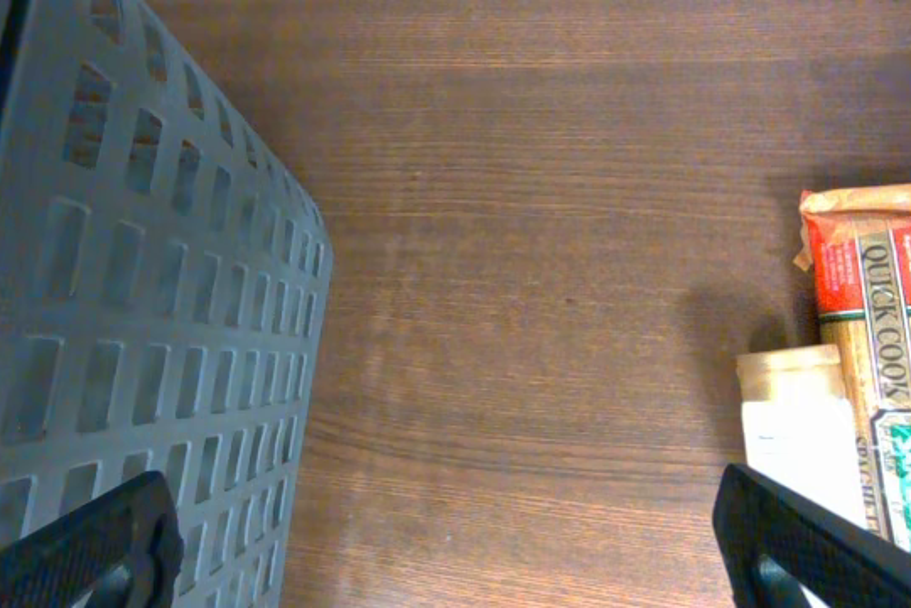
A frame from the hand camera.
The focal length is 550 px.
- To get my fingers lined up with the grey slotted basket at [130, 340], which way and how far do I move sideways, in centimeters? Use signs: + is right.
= -10.1
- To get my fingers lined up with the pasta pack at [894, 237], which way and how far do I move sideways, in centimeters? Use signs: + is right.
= 23.8
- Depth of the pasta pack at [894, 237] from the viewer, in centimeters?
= 28.9
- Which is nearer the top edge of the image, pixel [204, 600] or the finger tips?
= the finger tips
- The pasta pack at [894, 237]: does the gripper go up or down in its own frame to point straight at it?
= down
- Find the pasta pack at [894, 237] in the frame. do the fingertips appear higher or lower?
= lower
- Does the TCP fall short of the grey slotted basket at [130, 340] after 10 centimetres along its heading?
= no
